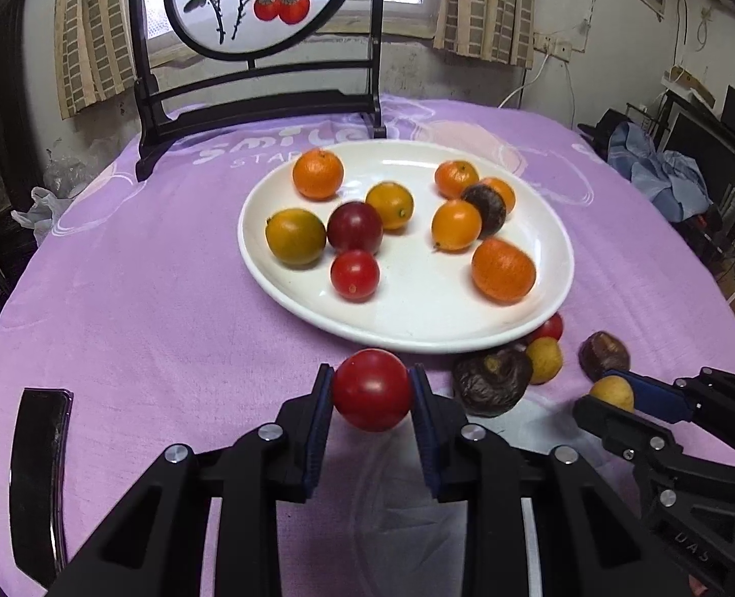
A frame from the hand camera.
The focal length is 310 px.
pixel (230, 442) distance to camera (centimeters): 14.0
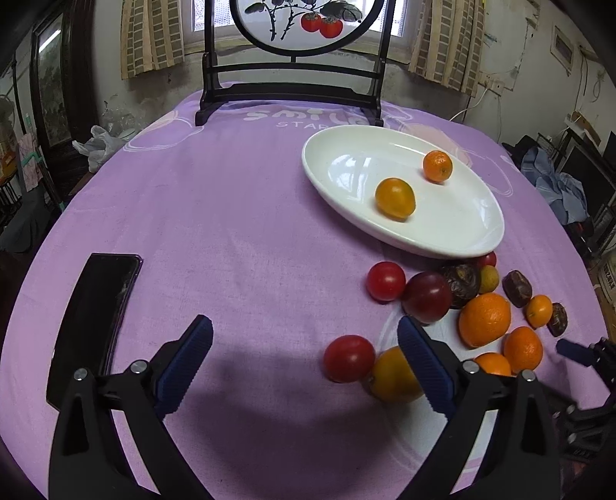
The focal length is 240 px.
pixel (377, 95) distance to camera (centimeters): 37.1
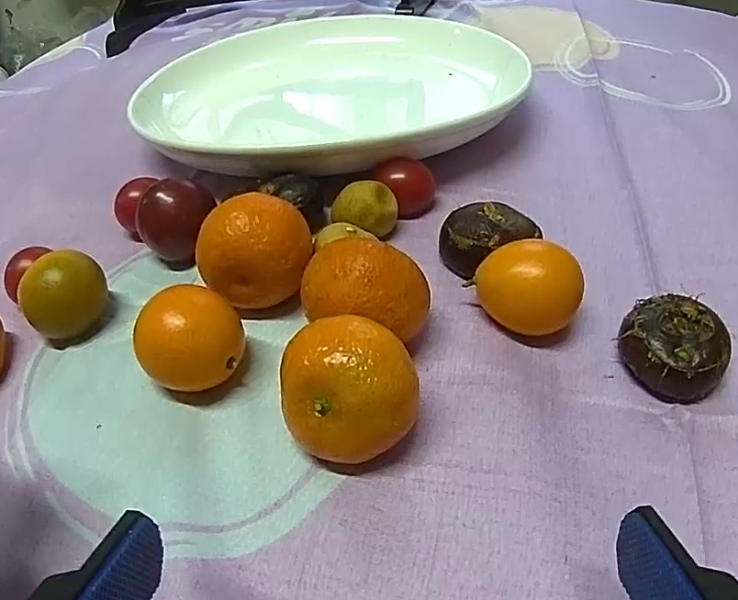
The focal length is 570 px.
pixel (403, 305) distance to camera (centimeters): 18.1
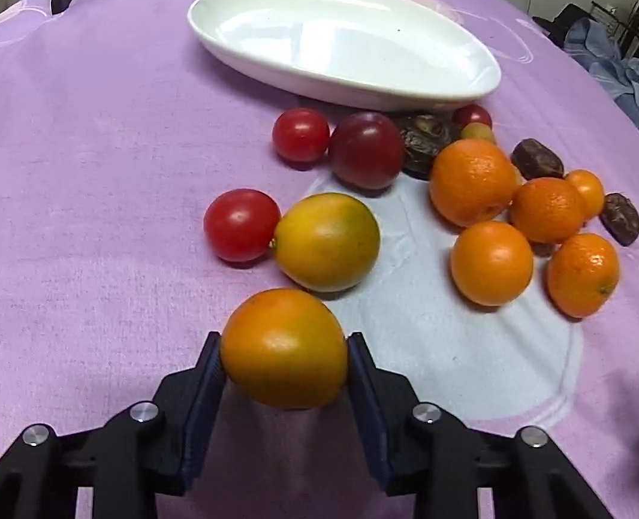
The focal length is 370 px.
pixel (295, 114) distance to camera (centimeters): 17.5
